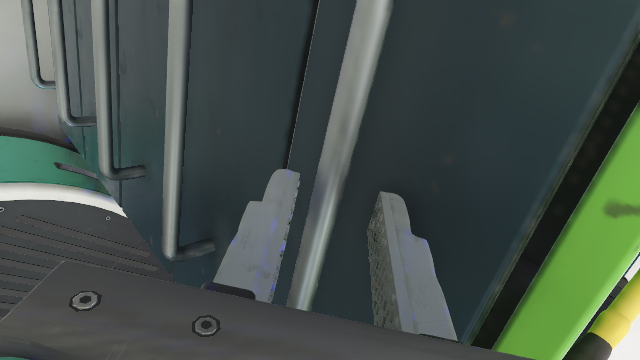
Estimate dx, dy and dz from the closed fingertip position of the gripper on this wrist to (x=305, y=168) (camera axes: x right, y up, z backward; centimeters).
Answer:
(-1.4, 1.5, -5.4)

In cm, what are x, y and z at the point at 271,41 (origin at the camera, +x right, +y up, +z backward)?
(-2.7, 7.6, -22.0)

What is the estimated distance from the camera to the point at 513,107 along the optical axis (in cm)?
13.5

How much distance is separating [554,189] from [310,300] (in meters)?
0.108

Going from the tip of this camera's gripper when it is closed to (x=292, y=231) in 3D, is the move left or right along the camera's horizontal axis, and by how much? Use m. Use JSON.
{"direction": "left", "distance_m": 0.022}

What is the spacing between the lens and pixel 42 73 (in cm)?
69.8

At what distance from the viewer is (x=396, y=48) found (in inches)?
6.45

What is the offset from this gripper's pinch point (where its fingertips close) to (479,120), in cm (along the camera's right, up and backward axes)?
(5.2, 3.1, 2.0)

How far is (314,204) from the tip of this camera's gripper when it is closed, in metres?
0.011

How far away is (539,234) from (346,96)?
1.560 ft

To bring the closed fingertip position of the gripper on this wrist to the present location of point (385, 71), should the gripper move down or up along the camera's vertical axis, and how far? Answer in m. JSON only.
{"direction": "up", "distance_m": 0.055}

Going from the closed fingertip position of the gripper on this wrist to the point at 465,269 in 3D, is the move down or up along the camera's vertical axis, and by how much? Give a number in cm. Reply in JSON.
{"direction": "down", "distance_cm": 2.7}

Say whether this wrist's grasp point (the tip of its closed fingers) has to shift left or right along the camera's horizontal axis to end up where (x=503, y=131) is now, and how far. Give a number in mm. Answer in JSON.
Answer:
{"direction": "right", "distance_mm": 58}

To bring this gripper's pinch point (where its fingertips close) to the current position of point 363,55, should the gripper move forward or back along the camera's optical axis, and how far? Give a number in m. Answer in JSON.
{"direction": "back", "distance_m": 0.035}

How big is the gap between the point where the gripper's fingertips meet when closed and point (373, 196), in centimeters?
3.0

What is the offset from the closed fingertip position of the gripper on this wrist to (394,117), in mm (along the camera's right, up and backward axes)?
(26, 36, -6)

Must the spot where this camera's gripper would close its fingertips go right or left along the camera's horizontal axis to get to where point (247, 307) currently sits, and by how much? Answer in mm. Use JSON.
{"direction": "left", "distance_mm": 19}

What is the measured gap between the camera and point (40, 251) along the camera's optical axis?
22.22 inches

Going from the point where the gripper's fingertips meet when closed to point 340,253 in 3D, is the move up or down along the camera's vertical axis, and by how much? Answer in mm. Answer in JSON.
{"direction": "down", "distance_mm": 30}
